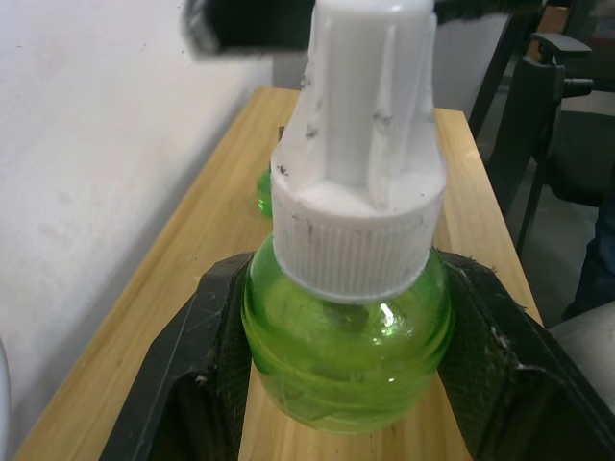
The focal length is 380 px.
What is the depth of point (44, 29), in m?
0.193
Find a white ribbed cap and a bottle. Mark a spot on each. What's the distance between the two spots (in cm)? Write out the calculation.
White ribbed cap: at (359, 173), depth ≈ 5.5 cm
Bottle: at (347, 314), depth ≈ 6.2 cm
Offset in the image plane ≈ 2.2 cm
Depth offset = 6.2 - 5.5 = 0.7 cm
Total distance = sqrt(offset in the image plane^2 + depth offset^2) = sqrt(2.2^2 + 0.7^2) = 2.3 cm
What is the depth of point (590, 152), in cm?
85.7
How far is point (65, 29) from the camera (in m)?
0.207
